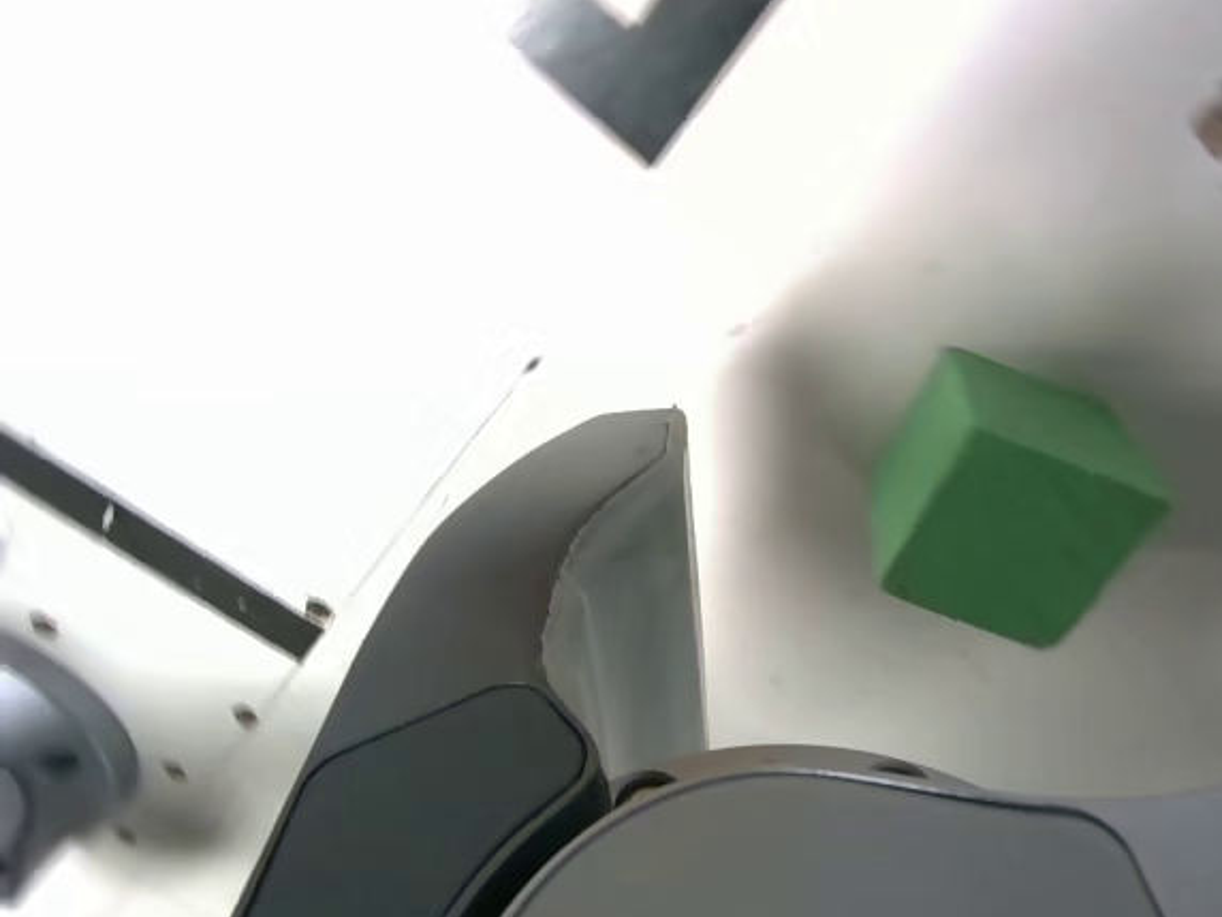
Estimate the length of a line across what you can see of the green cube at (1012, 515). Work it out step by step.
Real size ≈ 5.4 cm
Edge pixels: (972, 625), (1060, 386)
Size in pixels = sqrt((1060 - 972)^2 + (625 - 386)^2) = 255 px
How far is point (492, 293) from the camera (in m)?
0.188
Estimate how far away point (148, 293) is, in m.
0.201
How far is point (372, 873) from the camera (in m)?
0.061
